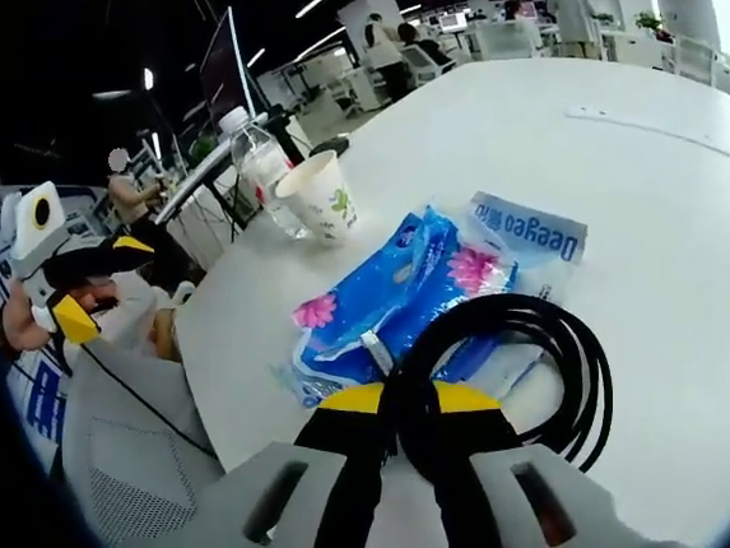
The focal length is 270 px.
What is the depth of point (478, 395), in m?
0.084
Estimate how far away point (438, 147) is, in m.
0.354
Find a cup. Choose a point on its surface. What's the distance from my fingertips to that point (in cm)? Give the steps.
Where the fingertips would meet: pixel (425, 365), depth: about 12.8 cm
Cup: pixel (314, 190), depth: about 22.2 cm
Ahead = object depth - fingertip depth = 22.2 - 12.8 = 9.4 cm
Right of the fingertips: about -8.9 cm
Down from the fingertips: about -11.2 cm
Straight-line distance = sqrt(ahead^2 + right^2 + down^2) = sqrt(9.4^2 + (-8.9)^2 + (-11.2)^2) = 17.1 cm
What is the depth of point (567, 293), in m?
0.151
